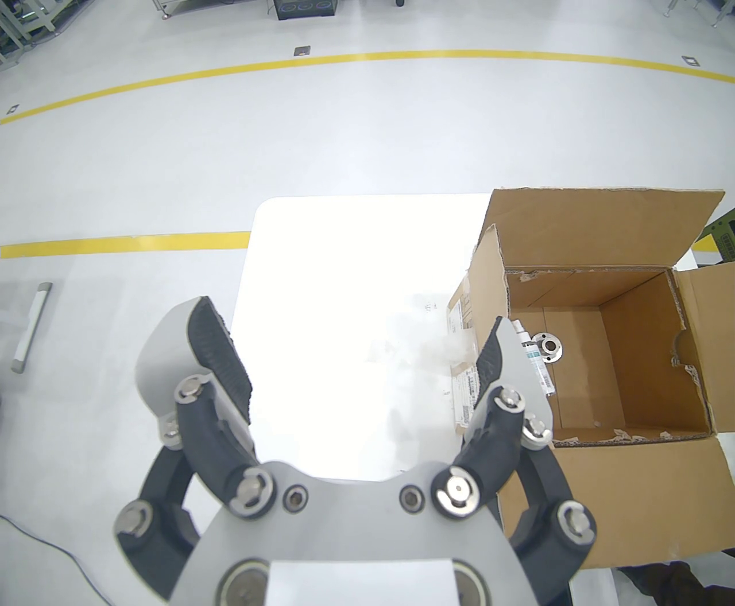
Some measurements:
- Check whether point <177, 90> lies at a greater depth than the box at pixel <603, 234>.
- yep
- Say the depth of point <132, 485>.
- 3.4ft
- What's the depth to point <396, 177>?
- 4.7ft
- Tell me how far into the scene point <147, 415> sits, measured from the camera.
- 3.7ft
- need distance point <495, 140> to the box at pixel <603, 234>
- 4.7ft
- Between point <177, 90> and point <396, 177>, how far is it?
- 5.8ft
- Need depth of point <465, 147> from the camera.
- 4.7ft
